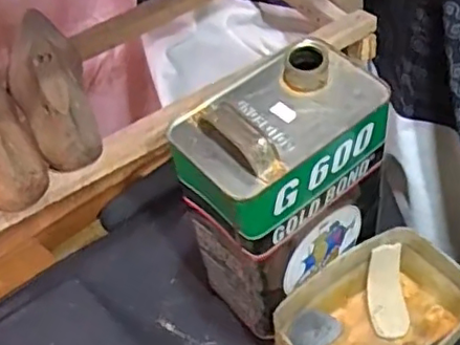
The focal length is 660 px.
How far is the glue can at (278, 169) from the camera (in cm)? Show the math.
Opposite edges: (353, 61), (210, 286)
Physical size ≈ 24.7 cm
Size in pixels = √((353 − 210)² + (286 − 61)²) = 267 px
Depth = focal length × physical size / size in pixels = 660 × 24.7 / 267 = 61.1 cm
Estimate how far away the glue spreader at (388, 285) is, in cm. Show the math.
Opposite edges: (381, 245), (391, 339)
Physical size ≈ 9.4 cm
Size in pixels = √((391 − 381)² + (339 − 245)²) = 95 px
Depth = focal length × physical size / size in pixels = 660 × 9.4 / 95 = 65.3 cm
